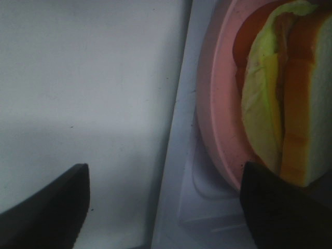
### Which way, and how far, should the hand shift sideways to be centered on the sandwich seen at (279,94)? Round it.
About 9 cm to the right.

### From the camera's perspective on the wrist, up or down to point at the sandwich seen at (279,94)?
Direction: up.

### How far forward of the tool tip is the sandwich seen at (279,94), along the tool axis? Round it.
9 cm more.

